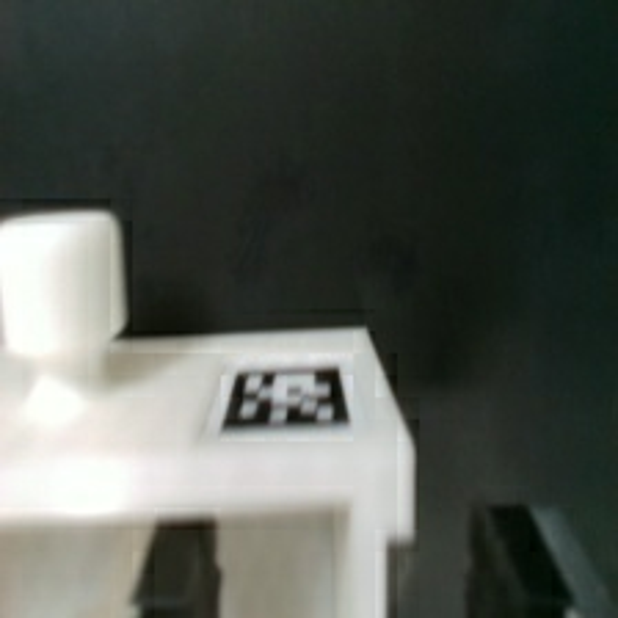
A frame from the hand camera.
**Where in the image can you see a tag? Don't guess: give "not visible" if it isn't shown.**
<285, 398>

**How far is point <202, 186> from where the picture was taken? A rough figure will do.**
10 cm

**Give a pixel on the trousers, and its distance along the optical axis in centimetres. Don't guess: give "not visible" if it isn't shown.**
not visible

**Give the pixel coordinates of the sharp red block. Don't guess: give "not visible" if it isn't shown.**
not visible

